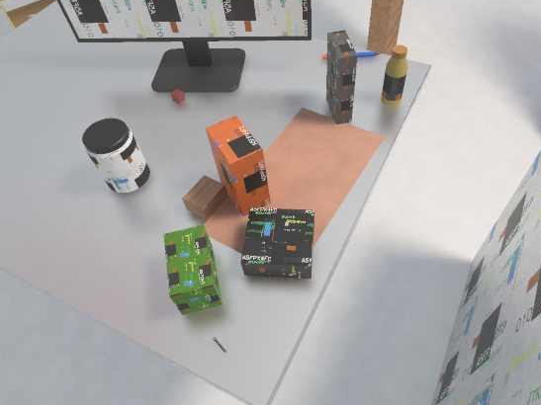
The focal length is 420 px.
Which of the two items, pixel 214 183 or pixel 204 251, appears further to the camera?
pixel 214 183

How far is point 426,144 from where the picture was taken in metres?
1.897

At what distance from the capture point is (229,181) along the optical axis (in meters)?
0.751

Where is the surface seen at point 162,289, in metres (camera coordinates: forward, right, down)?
(0.725, -0.184, 0.150)

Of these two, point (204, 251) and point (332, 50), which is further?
point (332, 50)

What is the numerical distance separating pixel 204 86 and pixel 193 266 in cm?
53.2

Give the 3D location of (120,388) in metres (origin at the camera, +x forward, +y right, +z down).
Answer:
(1.383, -0.491, 0.610)

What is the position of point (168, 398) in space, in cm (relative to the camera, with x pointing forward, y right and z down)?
(135.0, -32.6, 62.9)

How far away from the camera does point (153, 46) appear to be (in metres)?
1.167

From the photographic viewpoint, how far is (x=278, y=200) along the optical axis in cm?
81.7

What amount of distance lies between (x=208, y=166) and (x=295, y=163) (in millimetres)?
182

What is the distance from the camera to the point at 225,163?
716mm

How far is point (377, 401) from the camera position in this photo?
4.214ft

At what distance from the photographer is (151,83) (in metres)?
1.055

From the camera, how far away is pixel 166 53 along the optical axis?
1.125m

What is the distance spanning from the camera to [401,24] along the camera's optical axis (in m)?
2.479

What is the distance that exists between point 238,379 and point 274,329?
3.61 inches

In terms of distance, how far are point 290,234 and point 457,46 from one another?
2091mm

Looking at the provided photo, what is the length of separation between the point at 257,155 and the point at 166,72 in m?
0.513

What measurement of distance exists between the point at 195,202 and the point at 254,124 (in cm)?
26.2
